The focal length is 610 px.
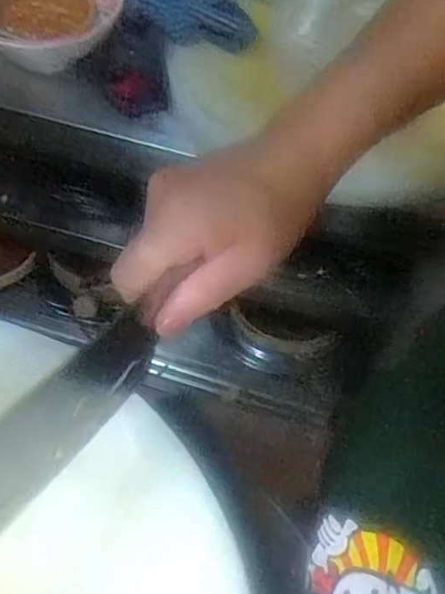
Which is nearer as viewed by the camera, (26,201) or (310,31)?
(310,31)

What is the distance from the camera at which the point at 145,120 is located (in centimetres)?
64.1

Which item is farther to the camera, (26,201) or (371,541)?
(26,201)

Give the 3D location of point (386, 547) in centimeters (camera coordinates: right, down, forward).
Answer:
(7.1, 10.8, 26.6)

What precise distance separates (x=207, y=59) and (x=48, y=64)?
0.164 meters

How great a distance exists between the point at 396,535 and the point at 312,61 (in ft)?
1.567

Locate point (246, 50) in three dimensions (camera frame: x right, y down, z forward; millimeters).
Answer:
(24, -251, 635)

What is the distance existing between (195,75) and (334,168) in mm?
378

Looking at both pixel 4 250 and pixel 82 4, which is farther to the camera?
pixel 4 250

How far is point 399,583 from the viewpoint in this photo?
257mm

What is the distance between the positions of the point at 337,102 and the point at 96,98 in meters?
0.402

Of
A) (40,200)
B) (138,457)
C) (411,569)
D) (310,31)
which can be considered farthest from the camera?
(40,200)

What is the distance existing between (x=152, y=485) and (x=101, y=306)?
705 millimetres

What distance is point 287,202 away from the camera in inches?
11.11

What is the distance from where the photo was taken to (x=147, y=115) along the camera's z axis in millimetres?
642

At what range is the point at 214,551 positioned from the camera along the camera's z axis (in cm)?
34.1

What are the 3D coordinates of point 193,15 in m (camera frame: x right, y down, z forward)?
(-0.030, -0.286, 0.633)

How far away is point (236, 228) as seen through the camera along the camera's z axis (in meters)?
0.270

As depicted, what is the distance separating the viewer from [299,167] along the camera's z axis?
29.3 centimetres

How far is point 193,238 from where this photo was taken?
0.868 feet

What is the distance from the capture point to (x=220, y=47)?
2.091 ft

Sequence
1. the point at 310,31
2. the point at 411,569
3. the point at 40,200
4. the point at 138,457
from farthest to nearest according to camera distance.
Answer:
the point at 40,200 → the point at 310,31 → the point at 138,457 → the point at 411,569

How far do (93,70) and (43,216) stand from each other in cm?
32.7
